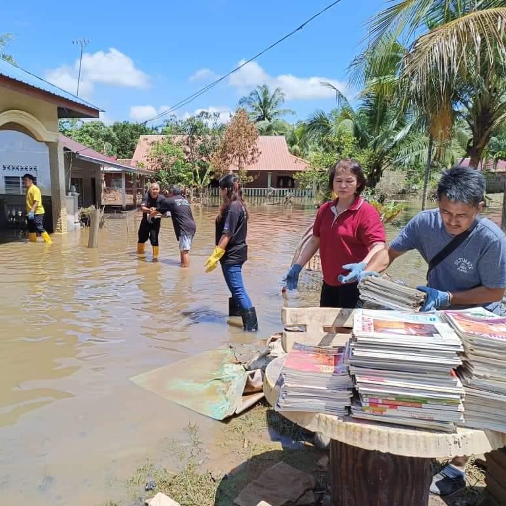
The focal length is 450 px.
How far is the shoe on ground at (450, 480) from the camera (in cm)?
256.4
